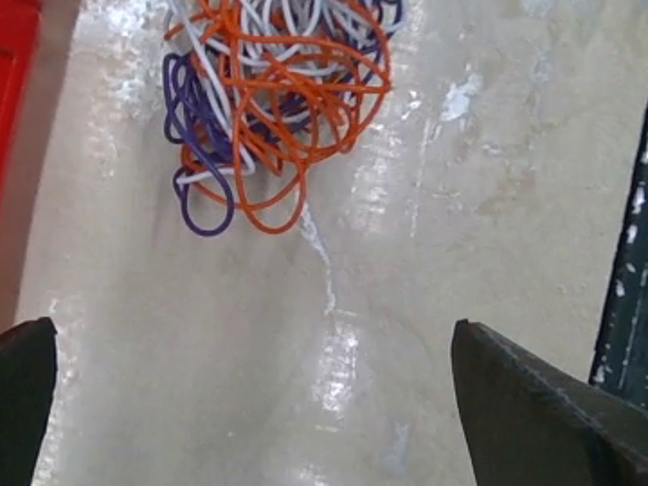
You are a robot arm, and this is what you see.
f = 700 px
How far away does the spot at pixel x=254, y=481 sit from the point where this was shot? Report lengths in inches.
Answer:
10.1 inches
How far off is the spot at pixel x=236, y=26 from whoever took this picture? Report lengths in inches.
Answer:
7.8 inches
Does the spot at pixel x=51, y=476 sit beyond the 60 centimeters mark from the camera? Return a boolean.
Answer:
false
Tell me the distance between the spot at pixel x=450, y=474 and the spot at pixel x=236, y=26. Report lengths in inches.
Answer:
7.1 inches
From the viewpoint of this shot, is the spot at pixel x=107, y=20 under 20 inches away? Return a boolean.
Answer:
true
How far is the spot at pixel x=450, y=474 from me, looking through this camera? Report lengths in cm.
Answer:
26.8 centimeters
